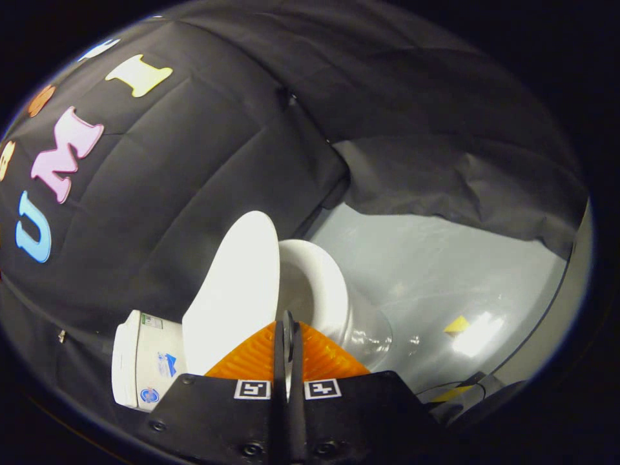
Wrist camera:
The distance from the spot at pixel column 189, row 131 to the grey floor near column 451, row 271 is 92 cm.
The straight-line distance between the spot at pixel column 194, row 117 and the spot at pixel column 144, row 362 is 78 cm.
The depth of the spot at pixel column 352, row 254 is 78 cm.
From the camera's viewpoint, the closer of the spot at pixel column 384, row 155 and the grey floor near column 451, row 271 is the grey floor near column 451, row 271.
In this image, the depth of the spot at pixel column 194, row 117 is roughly 48 cm.
